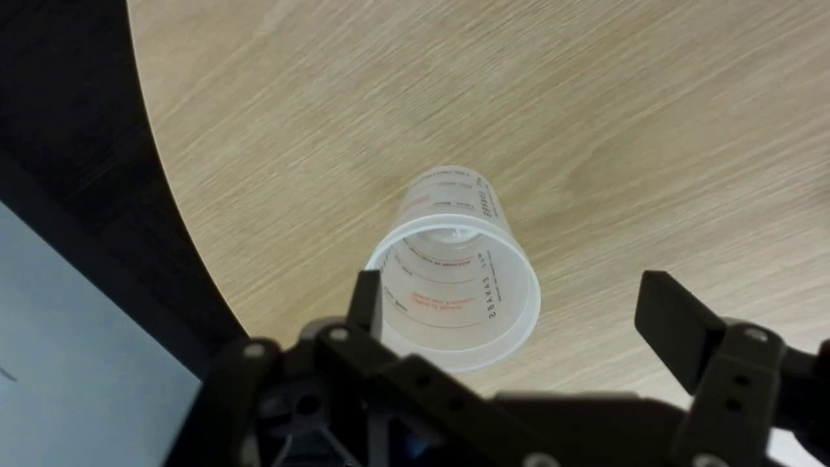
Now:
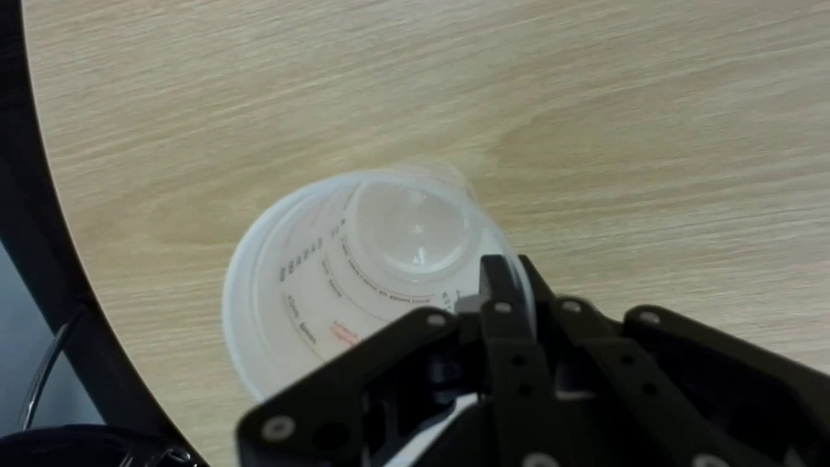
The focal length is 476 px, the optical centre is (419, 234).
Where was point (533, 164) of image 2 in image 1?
[603, 186]
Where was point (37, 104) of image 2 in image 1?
[212, 267]
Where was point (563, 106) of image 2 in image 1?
[615, 135]
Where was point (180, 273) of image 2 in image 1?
hidden
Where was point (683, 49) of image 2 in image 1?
[707, 57]
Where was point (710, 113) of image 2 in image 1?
[748, 97]
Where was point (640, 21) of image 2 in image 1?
[662, 49]
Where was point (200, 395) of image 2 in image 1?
hidden
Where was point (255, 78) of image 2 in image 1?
[362, 198]
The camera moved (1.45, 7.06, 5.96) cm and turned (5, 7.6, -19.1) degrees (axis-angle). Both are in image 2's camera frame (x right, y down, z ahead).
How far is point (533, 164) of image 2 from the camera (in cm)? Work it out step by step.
Same point in image 1: (603, 186)
Lens distortion: small
Without the rotation = (603, 186) rotated by (-5, -7.6, 19.1) degrees = (533, 278)
Disparity in y = 278 - 164 = 114 px
Pixels from centre = 278 - 234 = 44 px
Depth = (focal length * move down - pixels from centre * move ahead) / disparity = (476 * 7.06 - 44 * 5.96) / 114 = (3360.56 - 262.24) / 114 = 3098.32 / 114 = 27.2 cm
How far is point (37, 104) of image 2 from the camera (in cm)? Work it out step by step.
Same point in image 1: (212, 267)
Lens distortion: small
Without the rotation = (212, 267) rotated by (-5, -7.6, 19.1) degrees = (125, 226)
Disparity in y = 226 - 104 = 122 px
Pixels from centre = 226 - 234 = -8 px
Depth = (focal length * move down - pixels from centre * move ahead) / disparity = (476 * 7.06 - (-8) * 5.96) / 122 = (3360.56 - (-47.68)) / 122 = 3408.24 / 122 = 27.9 cm
